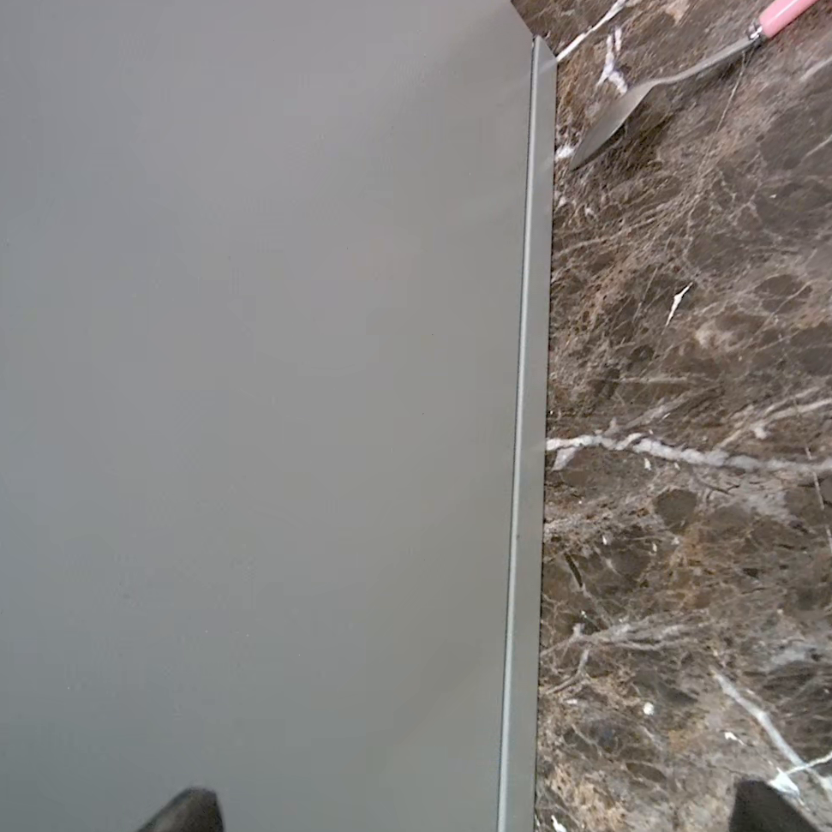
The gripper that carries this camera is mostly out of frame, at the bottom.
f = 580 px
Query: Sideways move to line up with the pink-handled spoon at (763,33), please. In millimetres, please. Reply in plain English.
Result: The horizontal offset in the image from the tool tip to the pink-handled spoon at (763,33) is 128 mm right.
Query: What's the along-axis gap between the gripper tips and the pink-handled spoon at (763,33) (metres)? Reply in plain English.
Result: The forward distance from the fingertips along the approach axis to the pink-handled spoon at (763,33) is 0.240 m.
